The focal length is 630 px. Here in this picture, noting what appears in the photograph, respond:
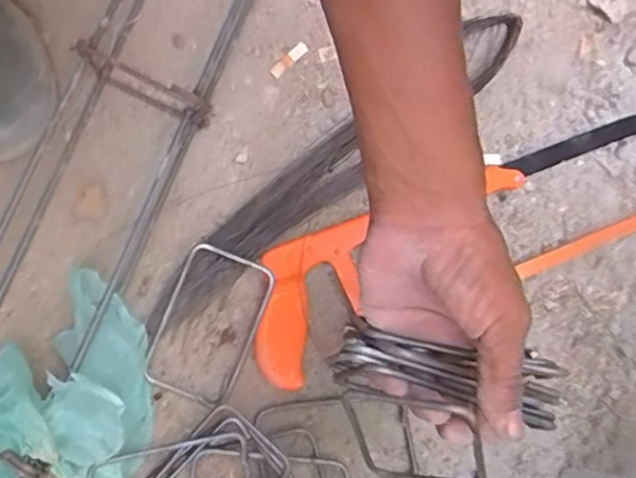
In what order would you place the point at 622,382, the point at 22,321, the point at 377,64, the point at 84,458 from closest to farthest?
the point at 377,64 → the point at 84,458 → the point at 22,321 → the point at 622,382

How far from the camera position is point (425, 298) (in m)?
0.37

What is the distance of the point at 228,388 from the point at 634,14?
1.628ft

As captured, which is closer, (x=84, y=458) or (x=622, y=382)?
(x=84, y=458)

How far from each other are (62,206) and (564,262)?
426mm

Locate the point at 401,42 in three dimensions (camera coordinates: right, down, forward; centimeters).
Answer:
(3.8, -9.5, 31.7)

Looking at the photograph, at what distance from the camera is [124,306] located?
18.43 inches

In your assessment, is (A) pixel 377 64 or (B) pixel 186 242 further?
(B) pixel 186 242

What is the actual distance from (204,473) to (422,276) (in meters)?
0.24

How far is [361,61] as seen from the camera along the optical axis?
33.2 centimetres

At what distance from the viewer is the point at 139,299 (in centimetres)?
49.3

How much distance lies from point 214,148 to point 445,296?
0.27 metres

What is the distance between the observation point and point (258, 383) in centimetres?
49.7

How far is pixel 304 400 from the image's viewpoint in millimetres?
499

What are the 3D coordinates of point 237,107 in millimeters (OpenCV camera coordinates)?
(-73, -115, 546)

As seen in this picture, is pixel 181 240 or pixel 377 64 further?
pixel 181 240

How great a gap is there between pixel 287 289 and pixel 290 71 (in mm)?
198

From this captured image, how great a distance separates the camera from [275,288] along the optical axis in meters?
0.50

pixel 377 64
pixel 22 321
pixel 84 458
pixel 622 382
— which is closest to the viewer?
pixel 377 64

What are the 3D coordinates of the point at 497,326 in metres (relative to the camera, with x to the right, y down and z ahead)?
(0.085, 0.043, 0.335)

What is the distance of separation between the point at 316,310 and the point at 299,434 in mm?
99

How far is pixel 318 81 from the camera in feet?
1.84

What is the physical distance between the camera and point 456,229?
337mm
